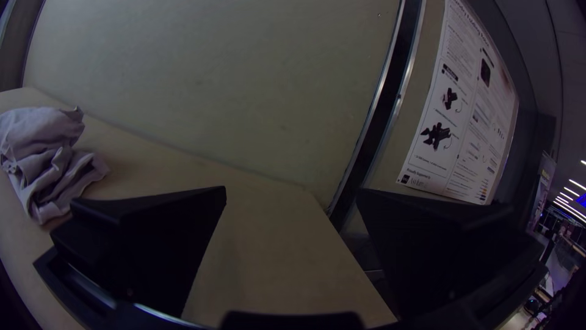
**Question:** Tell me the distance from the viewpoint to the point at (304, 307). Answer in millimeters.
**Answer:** 190 mm.

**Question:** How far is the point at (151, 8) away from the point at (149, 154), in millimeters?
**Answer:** 410 mm.

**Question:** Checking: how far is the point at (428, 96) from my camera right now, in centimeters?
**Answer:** 63.1 cm.

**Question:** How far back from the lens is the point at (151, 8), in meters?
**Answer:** 0.405 m.

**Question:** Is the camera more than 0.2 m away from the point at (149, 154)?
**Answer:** Yes.

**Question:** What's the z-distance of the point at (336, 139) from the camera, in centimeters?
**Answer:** 61.0 cm.

